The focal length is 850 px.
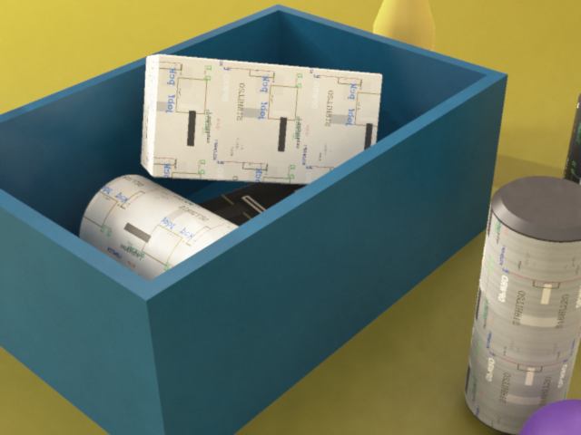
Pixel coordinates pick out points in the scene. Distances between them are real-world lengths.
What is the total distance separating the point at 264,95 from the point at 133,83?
0.106 meters

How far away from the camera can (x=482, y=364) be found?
0.438 meters

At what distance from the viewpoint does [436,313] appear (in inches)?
21.12

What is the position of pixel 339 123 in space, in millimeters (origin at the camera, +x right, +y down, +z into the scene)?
(30, -58, 524)

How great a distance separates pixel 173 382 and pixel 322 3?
691 mm

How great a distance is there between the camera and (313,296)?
1.528 ft

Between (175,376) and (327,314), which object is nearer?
(175,376)

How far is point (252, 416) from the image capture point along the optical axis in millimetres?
464

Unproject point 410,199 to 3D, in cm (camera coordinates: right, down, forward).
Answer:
(7.2, -1.1, 50.9)

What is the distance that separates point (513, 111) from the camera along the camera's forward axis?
76.5 centimetres

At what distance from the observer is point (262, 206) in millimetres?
569

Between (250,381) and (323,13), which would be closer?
(250,381)

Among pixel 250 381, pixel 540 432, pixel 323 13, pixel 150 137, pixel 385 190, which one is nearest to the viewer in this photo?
pixel 540 432

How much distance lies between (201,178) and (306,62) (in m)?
0.184

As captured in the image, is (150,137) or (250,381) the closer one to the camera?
(250,381)

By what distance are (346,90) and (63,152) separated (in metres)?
0.183

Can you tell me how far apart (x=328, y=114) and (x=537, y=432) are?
8.89 inches

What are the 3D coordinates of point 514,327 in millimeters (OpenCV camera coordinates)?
(108, 53, 411)

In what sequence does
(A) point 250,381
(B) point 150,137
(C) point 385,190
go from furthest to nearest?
1. (B) point 150,137
2. (C) point 385,190
3. (A) point 250,381

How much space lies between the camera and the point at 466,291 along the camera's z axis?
55.4 cm

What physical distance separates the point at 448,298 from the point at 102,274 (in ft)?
0.825

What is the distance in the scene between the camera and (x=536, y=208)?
39.1 centimetres

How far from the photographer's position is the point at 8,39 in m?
0.919
